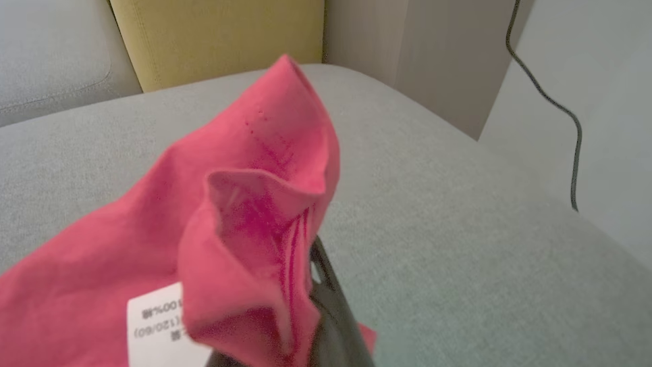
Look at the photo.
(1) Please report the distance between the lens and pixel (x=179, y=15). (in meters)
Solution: About 0.443 m
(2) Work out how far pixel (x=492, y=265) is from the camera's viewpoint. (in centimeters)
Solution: About 21.6 cm
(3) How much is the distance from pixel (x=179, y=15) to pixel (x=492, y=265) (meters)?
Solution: About 0.465 m
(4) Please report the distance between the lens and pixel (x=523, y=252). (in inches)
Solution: About 8.9 in
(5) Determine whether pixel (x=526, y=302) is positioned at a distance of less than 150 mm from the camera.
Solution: No
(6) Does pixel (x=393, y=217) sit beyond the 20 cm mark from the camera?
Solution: Yes
